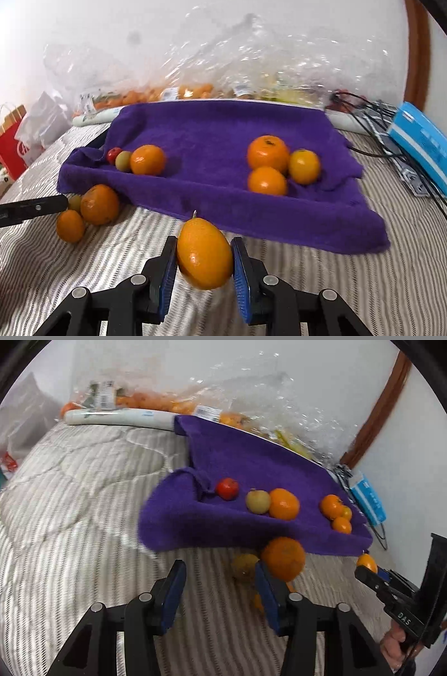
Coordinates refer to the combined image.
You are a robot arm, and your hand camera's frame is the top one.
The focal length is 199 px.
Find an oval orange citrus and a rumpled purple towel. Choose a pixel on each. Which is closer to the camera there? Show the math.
Oval orange citrus: at (204, 258), depth ≈ 9.5 cm
Rumpled purple towel: at (210, 133), depth ≈ 28.4 cm
Compare the depths: 9.5 < 28.4
Closer to the camera: oval orange citrus
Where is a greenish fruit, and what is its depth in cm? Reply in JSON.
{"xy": [74, 203], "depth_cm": 17.9}
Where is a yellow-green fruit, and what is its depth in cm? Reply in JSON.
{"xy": [124, 160], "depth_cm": 22.0}
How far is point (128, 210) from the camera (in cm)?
19.5
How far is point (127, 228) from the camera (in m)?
0.179
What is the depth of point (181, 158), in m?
0.246
